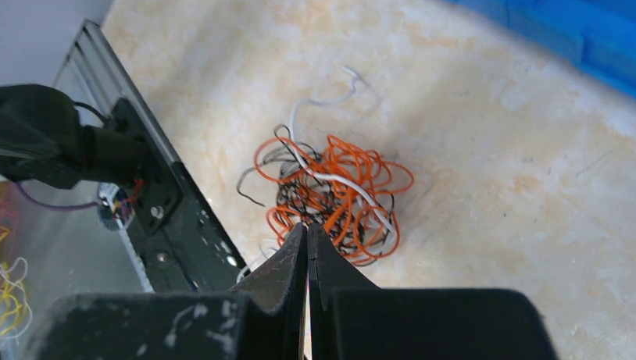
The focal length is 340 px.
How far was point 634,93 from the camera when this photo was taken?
16.7 cm

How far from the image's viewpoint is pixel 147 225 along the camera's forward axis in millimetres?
390

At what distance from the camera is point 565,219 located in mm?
195

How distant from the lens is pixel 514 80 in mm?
217

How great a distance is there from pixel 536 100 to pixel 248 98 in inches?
9.79

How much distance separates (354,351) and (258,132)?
31.2cm

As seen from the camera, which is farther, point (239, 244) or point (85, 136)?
point (85, 136)

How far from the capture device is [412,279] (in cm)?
23.6

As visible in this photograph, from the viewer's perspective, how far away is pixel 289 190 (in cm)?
24.8

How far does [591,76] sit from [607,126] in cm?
3.1

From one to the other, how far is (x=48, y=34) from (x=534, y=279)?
2.377ft

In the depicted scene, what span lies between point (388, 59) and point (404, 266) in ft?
0.521

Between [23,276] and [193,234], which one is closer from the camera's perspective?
[193,234]

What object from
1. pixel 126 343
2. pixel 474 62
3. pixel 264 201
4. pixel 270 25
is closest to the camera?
pixel 126 343

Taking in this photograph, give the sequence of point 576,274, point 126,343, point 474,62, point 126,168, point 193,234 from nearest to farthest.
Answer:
point 126,343 < point 576,274 < point 474,62 < point 193,234 < point 126,168

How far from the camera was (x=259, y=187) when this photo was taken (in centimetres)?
32.1

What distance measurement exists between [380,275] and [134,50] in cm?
45.2

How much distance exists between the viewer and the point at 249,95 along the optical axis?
0.342 m

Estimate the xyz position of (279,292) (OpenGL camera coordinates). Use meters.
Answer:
(-0.009, -0.025, -0.074)

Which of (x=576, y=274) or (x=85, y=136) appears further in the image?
(x=85, y=136)

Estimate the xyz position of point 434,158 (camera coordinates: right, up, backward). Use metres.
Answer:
(0.082, 0.015, -0.238)

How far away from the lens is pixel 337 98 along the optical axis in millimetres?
287

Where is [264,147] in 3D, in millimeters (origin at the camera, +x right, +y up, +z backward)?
(-51, 30, -323)
